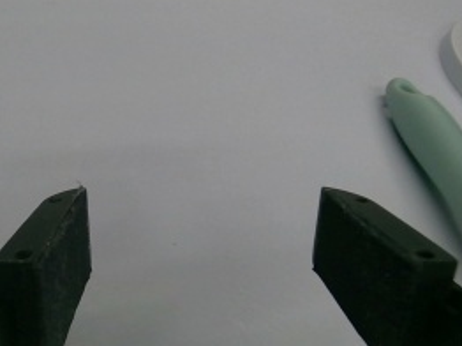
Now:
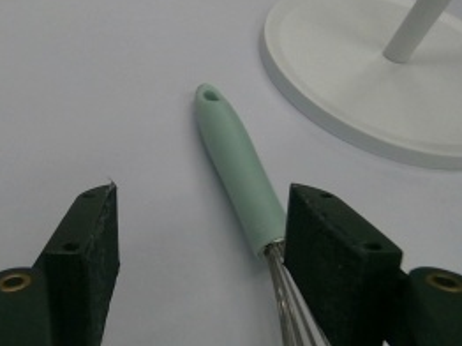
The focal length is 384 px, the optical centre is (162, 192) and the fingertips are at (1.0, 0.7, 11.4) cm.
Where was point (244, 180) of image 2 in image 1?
out of view
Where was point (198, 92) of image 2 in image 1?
[391, 85]
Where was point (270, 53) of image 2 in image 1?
[460, 62]
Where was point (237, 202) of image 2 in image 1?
[454, 194]
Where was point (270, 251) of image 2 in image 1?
out of view
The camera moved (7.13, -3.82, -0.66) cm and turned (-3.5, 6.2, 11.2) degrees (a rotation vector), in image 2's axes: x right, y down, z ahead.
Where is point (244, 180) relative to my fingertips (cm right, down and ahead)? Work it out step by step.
Same point in image 1: out of view, so can't triangulate
Depth ≈ 19.1 cm
Right of the camera = (x - centre x) * depth / focal length = (244 - 162) * 19.1 / 384 = 4.1 cm
Down from the camera = (y - centre y) * depth / focal length = (180 - 192) * 19.1 / 384 = -0.6 cm
From the fingertips = (right, down, depth) - fingertips = (4.1, -0.6, 19.1) - (1.0, 0.7, 11.4) = (3.1, -1.3, 7.7) cm
Is that point where the fingertips would close? no
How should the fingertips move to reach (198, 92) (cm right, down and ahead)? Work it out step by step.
Same point in image 1: (391, 85)
Lens distortion: small
Corrected for the turn = (391, 85) rotated by (3.5, -6.2, -11.2) degrees = (316, 28)
Parallax in x = 316 - 198 = 118 px
Pixels from centre = 316 - 162 = 154 px
Depth = (focal length * move right - pixels from centre * move ahead) / parallax = (384 * 7.13 - 154 * (-0.66)) / 118 = (2737.92 - (-101.64)) / 118 = 2839.56 / 118 = 24.1 cm
Right of the camera = (x - centre x) * depth / focal length = (198 - 162) * 24.1 / 384 = 2.3 cm
Down from the camera = (y - centre y) * depth / focal length = (92 - 192) * 24.1 / 384 = -6.3 cm
From the fingertips = (right, down, depth) - fingertips = (2.3, -6.3, 24.1) - (1.0, 0.7, 11.4) = (1.3, -7.0, 12.7) cm
Is that point where the fingertips would close? no
